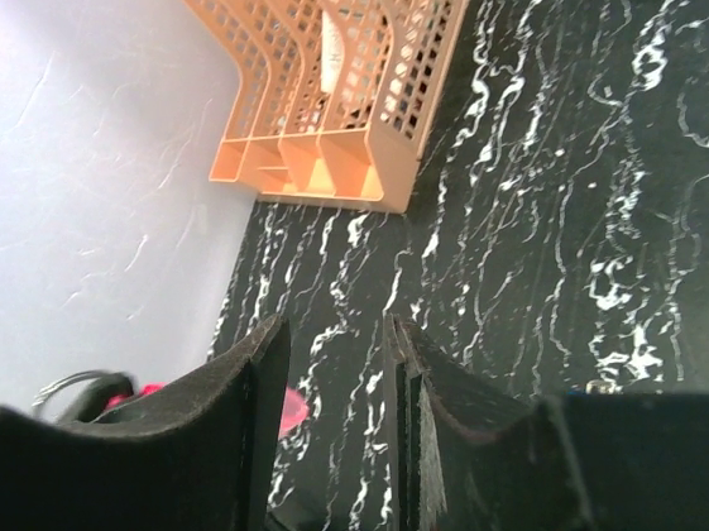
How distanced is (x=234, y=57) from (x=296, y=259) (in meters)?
0.318

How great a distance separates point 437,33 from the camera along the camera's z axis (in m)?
0.577

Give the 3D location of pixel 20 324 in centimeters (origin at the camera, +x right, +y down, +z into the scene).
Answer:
(-43.1, 7.6, 64.2)

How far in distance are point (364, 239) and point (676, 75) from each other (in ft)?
1.143

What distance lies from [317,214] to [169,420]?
24.43 inches

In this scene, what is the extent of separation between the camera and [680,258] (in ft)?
1.182

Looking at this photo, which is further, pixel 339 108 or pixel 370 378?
pixel 339 108

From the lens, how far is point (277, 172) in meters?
0.701

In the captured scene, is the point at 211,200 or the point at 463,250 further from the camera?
the point at 211,200

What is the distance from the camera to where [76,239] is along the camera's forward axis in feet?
2.214

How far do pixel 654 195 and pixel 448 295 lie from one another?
200mm

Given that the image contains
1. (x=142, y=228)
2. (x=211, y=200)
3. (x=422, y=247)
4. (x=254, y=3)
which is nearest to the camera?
(x=422, y=247)

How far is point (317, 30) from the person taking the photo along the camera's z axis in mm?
645

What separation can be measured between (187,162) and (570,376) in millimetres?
617

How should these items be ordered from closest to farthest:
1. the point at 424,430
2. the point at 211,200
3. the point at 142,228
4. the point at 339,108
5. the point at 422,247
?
the point at 424,430 → the point at 422,247 → the point at 339,108 → the point at 142,228 → the point at 211,200

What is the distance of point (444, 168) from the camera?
0.547 meters

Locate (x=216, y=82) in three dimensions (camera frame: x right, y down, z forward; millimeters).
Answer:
(-215, -285, 778)

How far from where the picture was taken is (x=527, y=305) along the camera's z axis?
435 mm

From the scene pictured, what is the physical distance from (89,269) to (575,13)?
2.198 feet

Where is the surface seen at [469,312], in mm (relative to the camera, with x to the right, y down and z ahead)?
(110, 45, 474)

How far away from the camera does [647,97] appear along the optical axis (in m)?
0.409

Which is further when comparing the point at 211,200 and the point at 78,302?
the point at 211,200

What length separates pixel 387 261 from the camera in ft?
1.865
